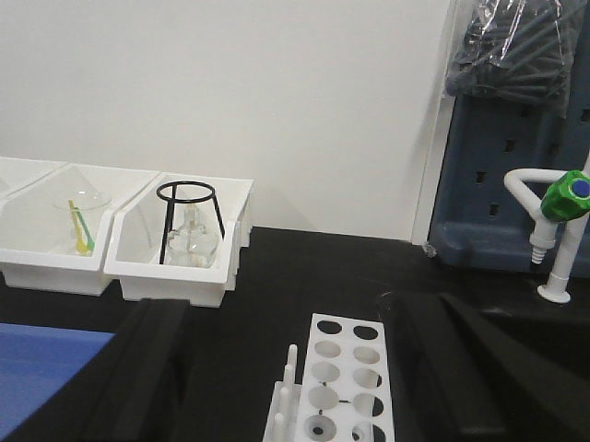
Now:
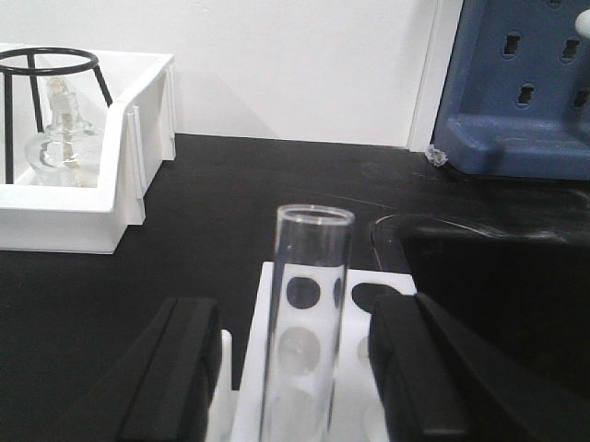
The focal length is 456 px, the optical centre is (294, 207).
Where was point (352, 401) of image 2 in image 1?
[348, 368]
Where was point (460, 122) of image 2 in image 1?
[446, 226]
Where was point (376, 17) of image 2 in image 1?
[387, 155]
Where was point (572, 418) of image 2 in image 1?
on the gripper
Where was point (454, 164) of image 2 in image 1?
[440, 257]
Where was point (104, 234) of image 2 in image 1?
[216, 295]
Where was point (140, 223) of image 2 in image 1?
[233, 289]
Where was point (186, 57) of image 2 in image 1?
[259, 177]
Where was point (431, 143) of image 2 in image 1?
[427, 239]
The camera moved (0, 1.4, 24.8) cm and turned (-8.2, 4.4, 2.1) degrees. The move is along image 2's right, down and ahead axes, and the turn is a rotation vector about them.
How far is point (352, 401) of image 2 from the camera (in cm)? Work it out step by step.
Same point in image 1: (348, 368)
Lens distortion: small
Without the rotation = (348, 368) rotated by (8.2, -4.4, -2.1) degrees = (316, 296)
Shift in y = 296 - 401 = -105 px
Pixels from centre = 296 - 207 = 89 px
Depth = (focal length · move down - pixels from centre · move ahead) / shift = (456 · 1.4 - 89 · 24.8) / (-105) = (638.4 - 2207.2) / (-105) = -1568.8 / (-105) = 14.9 cm
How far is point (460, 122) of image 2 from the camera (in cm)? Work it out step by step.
Same point in image 1: (446, 226)
Lens distortion: small
Without the rotation = (446, 226) rotated by (8.2, -4.4, -2.1) degrees = (408, 156)
Shift in x = 408 - 460 = -52 px
Pixels from centre = 408 - 294 = 114 px
Depth = (focal length · move right - pixels from centre · move ahead) / shift = (456 · 0 - 114 · 24.8) / (-52) = (0 - 2827.2) / (-52) = -2827.2 / (-52) = 54.4 cm
